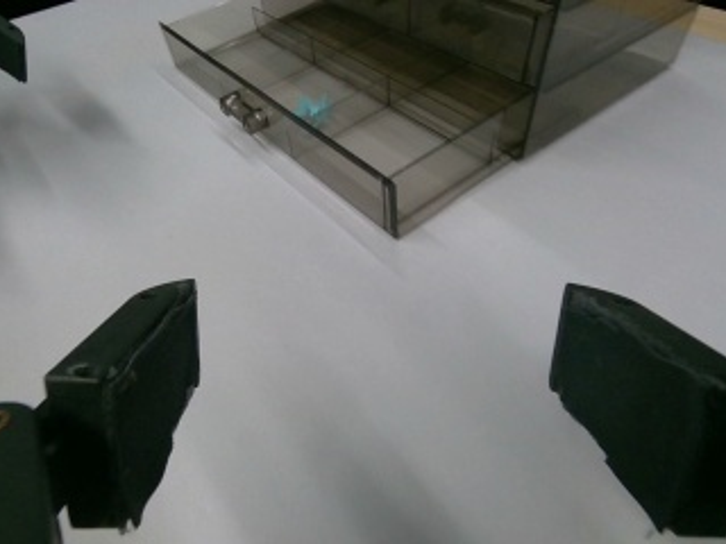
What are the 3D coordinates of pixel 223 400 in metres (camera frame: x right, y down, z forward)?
(-0.049, 0.045, 0.168)

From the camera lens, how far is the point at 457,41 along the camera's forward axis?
235mm

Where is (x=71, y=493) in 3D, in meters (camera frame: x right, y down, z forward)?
(-0.038, 0.029, 0.062)

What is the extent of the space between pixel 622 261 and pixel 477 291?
0.192ft

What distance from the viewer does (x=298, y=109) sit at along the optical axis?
285 millimetres

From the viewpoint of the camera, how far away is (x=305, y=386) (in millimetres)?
170

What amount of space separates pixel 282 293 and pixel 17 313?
0.377ft

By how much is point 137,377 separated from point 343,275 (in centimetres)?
13.8

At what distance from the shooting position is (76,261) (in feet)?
0.710

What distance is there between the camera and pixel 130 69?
0.340 m

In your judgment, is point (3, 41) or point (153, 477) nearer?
point (153, 477)

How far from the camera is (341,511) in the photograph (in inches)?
5.64

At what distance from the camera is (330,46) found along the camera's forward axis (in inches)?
13.05

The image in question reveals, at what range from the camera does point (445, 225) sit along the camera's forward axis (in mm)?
218

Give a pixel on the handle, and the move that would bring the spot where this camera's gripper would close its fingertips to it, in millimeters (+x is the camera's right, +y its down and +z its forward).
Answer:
(246, 109), offset (-64, -94, 150)

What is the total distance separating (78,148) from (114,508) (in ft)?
0.898

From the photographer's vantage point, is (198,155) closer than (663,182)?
No

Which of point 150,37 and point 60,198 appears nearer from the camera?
point 60,198
